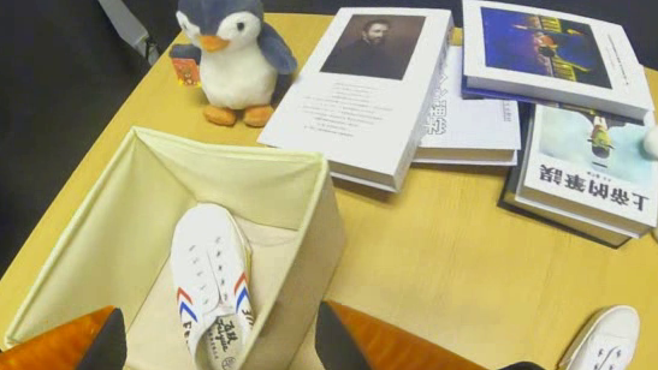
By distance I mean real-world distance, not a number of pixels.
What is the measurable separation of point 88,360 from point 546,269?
0.41 metres

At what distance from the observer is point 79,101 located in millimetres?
882

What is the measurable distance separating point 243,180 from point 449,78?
0.29 metres

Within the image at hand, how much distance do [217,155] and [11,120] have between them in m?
0.80

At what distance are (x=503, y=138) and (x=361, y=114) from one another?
15.5 centimetres

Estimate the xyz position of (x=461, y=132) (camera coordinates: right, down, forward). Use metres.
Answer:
(0.144, -0.060, 0.404)

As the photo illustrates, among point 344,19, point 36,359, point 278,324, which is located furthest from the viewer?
point 344,19

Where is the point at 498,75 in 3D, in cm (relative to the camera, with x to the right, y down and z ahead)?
(19.2, -12.8, 38.8)

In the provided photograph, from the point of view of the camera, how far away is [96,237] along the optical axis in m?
0.31

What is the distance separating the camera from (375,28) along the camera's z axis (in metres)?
0.50

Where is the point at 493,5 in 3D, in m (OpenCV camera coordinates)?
(0.245, -0.266, 0.458)

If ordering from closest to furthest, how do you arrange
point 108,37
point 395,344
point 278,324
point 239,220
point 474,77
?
point 395,344 → point 278,324 → point 474,77 → point 239,220 → point 108,37

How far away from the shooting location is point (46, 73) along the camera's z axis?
76.4 centimetres

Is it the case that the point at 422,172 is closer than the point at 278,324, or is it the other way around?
the point at 278,324

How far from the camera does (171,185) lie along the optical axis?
1.308ft

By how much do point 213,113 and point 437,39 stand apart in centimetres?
33.3

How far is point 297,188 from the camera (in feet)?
1.09

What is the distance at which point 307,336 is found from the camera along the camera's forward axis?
0.38 meters

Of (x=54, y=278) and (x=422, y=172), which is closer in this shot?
(x=54, y=278)

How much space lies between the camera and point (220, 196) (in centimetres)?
40.6

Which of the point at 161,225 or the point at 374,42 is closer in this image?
the point at 161,225

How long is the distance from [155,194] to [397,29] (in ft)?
1.26

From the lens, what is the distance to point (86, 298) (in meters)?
0.31
